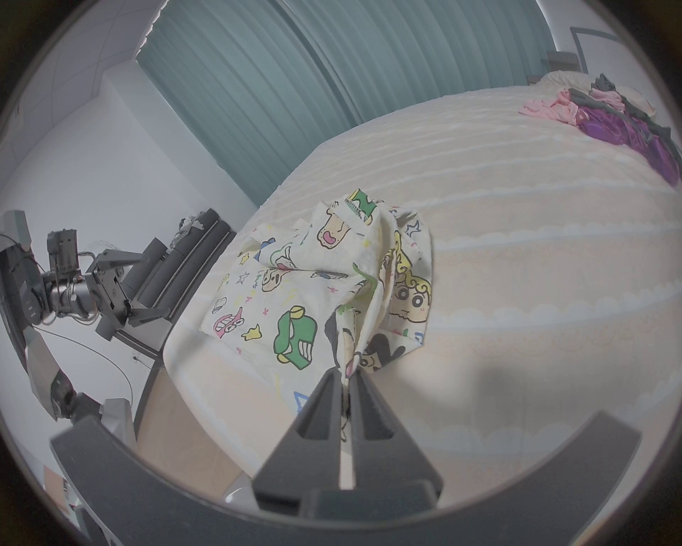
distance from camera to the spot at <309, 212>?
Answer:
368 mm
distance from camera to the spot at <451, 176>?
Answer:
218 mm
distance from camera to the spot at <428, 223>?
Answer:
187 mm
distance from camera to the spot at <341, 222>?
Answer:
147 mm
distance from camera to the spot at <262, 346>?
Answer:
135 mm
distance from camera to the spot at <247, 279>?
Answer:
217 mm
